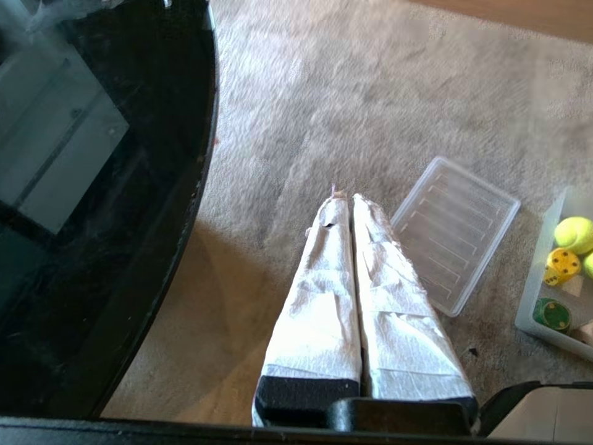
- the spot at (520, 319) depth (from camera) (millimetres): 661
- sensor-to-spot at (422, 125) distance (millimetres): 853
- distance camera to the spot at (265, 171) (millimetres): 821
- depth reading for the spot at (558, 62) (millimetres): 908
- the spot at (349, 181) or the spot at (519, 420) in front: spot at (519, 420)
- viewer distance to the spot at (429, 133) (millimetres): 843
